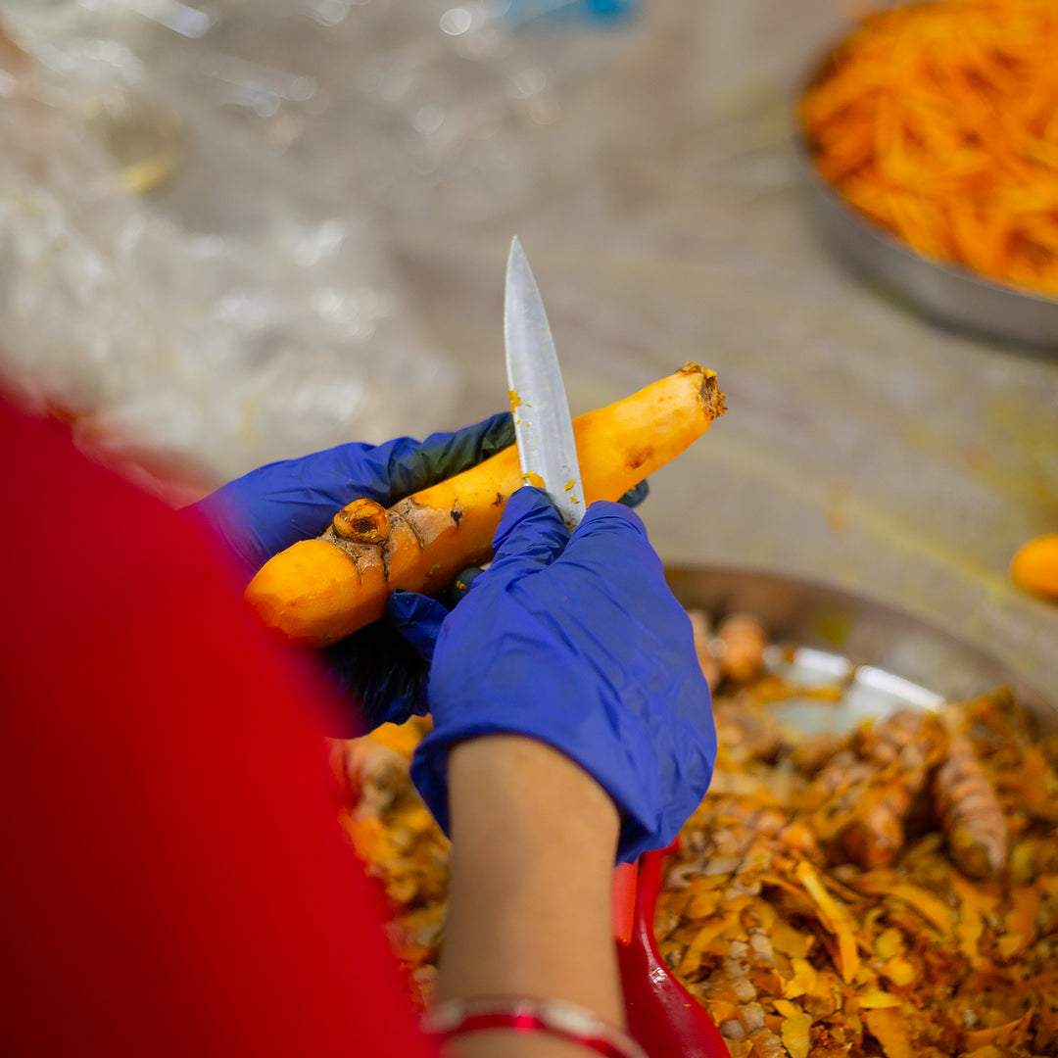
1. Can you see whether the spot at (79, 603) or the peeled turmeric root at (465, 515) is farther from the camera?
the peeled turmeric root at (465, 515)
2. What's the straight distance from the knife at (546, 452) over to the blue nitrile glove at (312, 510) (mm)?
82 millimeters
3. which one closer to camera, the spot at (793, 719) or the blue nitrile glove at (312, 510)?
the blue nitrile glove at (312, 510)
